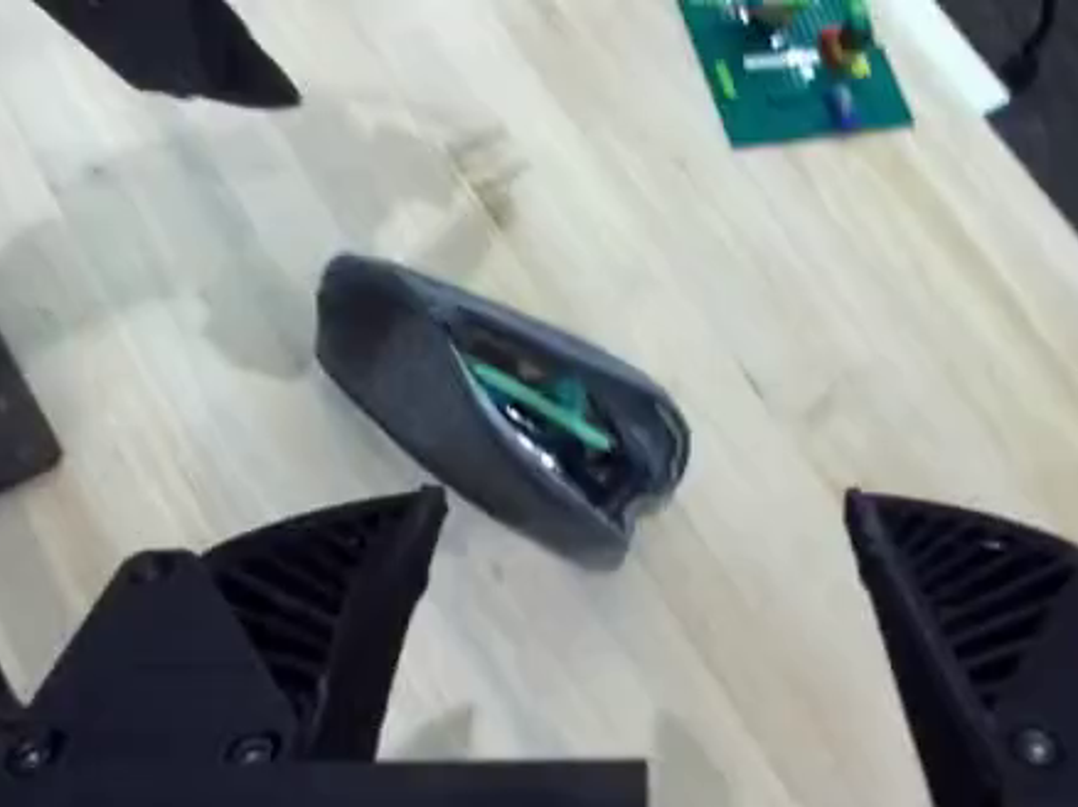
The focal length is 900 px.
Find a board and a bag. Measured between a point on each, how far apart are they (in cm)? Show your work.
Board: at (796, 47), depth ≈ 70.8 cm
Bag: at (503, 431), depth ≈ 46.3 cm
Gap across the image ≈ 35.9 cm
Depth gap = 70.8 − 46.3 = 24.5 cm
Straight-line distance = √(gap across the image² + depth gap²) = √(35.9² + 24.5²) = 43.5 cm
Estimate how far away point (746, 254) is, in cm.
64.1
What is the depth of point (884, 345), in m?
0.641
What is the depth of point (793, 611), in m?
0.560
